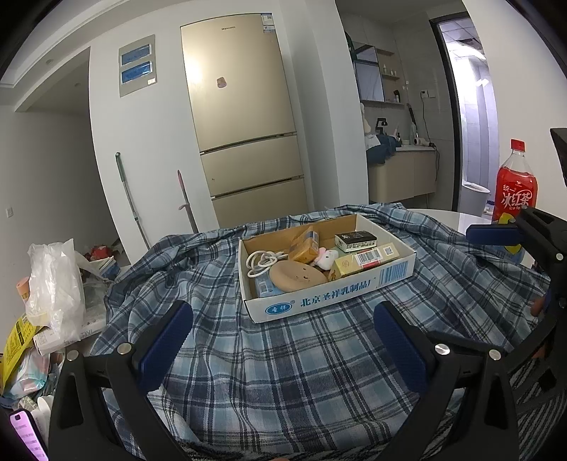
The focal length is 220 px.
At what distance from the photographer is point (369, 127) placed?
124.8 cm

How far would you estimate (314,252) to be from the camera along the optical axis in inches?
12.84

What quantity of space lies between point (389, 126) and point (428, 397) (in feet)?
7.177

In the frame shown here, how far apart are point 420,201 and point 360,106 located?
50.55 inches

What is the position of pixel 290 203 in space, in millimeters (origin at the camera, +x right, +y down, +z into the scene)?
(37, -204, 1217)

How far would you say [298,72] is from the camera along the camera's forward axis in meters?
1.286

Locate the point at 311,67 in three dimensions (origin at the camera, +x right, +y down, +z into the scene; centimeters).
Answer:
(18.2, -113.9, 111.0)

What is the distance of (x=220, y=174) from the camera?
3.470 ft

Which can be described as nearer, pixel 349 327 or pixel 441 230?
pixel 349 327

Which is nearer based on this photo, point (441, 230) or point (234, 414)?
point (234, 414)

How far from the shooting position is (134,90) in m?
1.058

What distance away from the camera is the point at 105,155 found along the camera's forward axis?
1180mm

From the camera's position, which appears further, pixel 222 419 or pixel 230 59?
pixel 230 59

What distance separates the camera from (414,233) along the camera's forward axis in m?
0.382

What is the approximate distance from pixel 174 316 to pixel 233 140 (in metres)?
1.077

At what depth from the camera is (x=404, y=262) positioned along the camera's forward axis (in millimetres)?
262

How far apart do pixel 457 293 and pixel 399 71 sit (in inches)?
91.79

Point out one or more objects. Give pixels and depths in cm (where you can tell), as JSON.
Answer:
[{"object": "gold fridge", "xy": [245, 117], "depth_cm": 97.1}, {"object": "tan round plush", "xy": [296, 275], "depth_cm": 28.8}, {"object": "coiled white cable", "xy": [264, 262]}, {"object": "red bottle", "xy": [515, 187]}, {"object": "dark small box", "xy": [355, 240], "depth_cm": 35.4}, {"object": "pink-and-white plush", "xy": [326, 256], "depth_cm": 32.7}]
